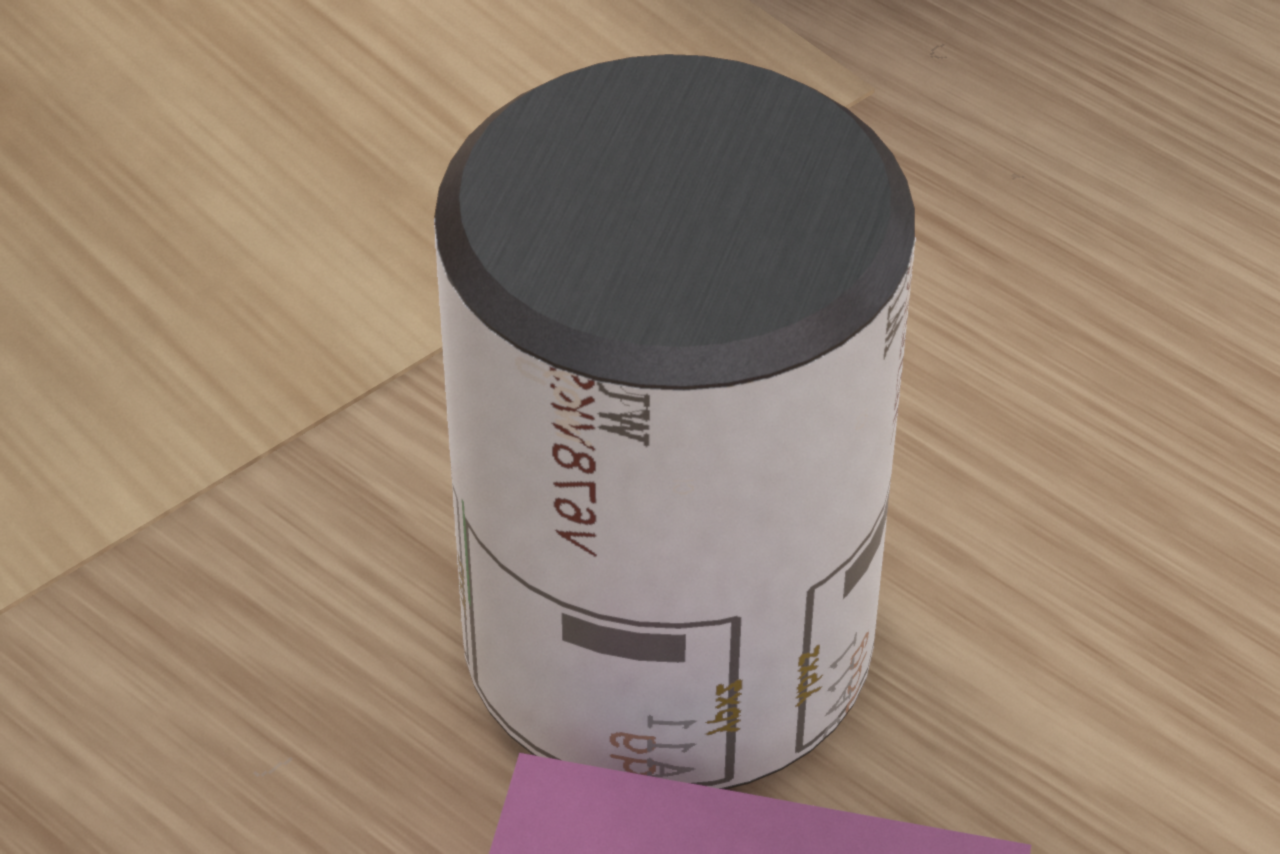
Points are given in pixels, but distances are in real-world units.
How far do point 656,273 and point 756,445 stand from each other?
30 mm

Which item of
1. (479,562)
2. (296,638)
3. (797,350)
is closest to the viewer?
(797,350)

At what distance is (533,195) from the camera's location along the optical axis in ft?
1.400

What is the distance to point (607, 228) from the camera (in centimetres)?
42.2

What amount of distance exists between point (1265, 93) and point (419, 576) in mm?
225

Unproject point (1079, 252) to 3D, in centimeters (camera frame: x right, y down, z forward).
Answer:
(9.1, -3.6, 57.8)

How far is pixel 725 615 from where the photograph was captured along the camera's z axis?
44.5cm

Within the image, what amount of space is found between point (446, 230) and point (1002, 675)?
144 mm

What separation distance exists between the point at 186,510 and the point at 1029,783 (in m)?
0.166

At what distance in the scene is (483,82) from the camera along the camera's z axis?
612 millimetres

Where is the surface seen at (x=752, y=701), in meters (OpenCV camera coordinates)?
(0.019, 0.046, 0.464)

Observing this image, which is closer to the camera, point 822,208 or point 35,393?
point 822,208

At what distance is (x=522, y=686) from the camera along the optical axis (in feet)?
1.553

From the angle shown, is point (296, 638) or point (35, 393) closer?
point (296, 638)

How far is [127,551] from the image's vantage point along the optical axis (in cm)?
52.2

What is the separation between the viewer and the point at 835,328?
411 mm

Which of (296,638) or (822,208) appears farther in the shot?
(296,638)

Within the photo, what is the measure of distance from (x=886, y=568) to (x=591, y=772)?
0.294 ft

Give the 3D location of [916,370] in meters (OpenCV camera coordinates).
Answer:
(0.055, -0.011, 0.555)

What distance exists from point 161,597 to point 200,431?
0.041 m

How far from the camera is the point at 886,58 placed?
620 millimetres

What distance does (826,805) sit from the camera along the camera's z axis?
48.4 cm

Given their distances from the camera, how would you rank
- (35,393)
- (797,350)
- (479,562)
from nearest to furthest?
(797,350), (479,562), (35,393)
